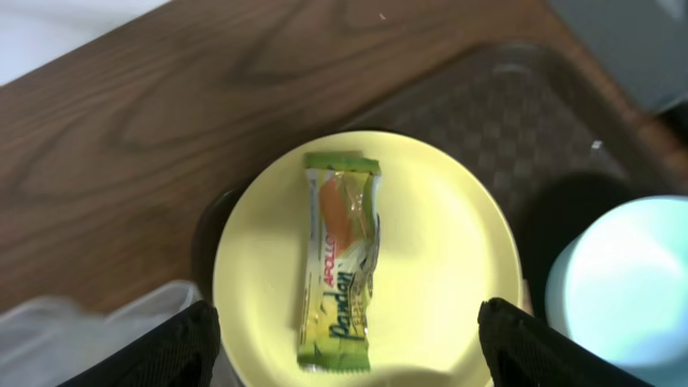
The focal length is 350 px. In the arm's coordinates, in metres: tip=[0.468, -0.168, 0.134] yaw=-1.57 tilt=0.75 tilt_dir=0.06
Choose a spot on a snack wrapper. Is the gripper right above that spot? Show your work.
Snack wrapper: pixel (342, 173)
Going straight down, the gripper lands at: (355, 307)
Gap right in the image ≈ -0.009 m
Gap up in the image ≈ 0.086 m
Image right, in the arm's axes = (cos(yaw), sin(yaw)) = (cos(-1.57), sin(-1.57)) = (0.001, -1.000)
Image up, in the arm's axes = (-sin(yaw), cos(yaw)) = (1.000, 0.001)
Move = gap right × image right + gap up × image up = -0.009 × (0.001, -1.000) + 0.086 × (1.000, 0.001) = (0.086, 0.009) m
Goal = tip + move = (0.468, -0.168) + (0.086, 0.009) = (0.554, -0.159) m
Length of the move = √(0.086² + 0.009²) = 0.086 m
Lined up (within 0.02 m)? 0.086 ≥ 0.02, so no
